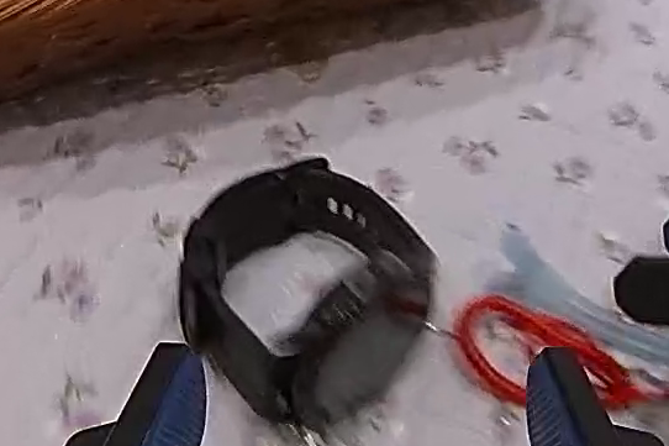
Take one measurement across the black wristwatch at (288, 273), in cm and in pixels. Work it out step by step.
True size ≈ 6.5 cm
Edge pixels: (214, 199), (393, 378)
Size in the image = sqrt((393 - 214)^2 + (378 - 199)^2) = 253 px
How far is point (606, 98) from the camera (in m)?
0.291
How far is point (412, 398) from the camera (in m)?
0.190
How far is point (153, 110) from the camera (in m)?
0.247
